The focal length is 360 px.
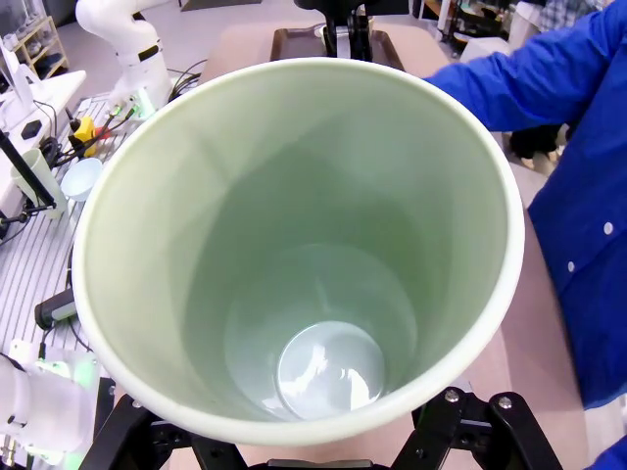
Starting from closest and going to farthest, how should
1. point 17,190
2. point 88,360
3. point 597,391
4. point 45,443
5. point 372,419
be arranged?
point 372,419 < point 597,391 < point 45,443 < point 88,360 < point 17,190

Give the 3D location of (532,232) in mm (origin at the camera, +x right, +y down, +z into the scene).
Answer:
(340, -16, 492)

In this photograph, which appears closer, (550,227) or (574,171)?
(574,171)

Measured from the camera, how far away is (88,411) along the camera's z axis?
1.457 ft

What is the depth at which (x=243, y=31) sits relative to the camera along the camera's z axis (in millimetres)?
843

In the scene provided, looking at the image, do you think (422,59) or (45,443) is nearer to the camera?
(45,443)

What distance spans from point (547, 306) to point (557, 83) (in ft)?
0.998

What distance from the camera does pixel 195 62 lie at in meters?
2.358

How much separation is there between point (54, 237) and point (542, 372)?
93.3 cm

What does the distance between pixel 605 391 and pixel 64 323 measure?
2.809 ft

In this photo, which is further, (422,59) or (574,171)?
(422,59)

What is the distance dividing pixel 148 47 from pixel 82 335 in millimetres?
664

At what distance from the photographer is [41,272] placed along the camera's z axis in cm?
59.1

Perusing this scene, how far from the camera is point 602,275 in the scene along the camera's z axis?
325 mm

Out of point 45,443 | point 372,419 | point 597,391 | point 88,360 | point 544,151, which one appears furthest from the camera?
point 544,151

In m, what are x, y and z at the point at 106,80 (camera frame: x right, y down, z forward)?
(-1.698, -1.304, 2.297)

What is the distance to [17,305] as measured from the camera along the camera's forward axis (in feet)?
1.792

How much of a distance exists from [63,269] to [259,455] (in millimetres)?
568

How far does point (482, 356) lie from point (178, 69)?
106.24 inches

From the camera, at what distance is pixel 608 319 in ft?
1.015

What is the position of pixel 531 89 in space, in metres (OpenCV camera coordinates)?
(0.277, -0.198, 0.372)

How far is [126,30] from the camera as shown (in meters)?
0.620

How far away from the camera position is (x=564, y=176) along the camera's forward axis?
1.329ft
